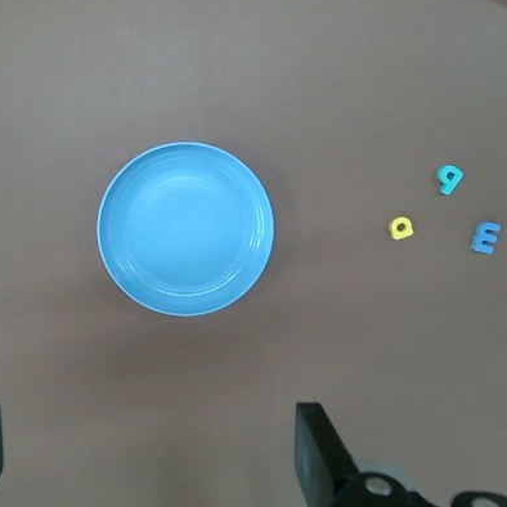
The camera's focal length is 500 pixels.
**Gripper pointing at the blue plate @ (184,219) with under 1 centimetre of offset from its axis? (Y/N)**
N

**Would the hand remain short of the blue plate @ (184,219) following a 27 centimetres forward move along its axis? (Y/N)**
Y

